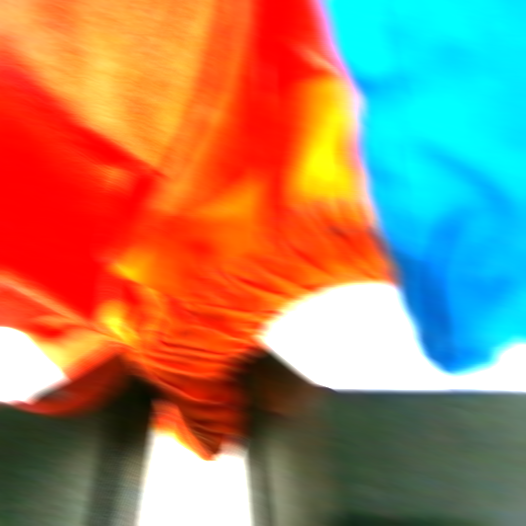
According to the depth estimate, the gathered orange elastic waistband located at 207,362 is 4.2 in from the camera.
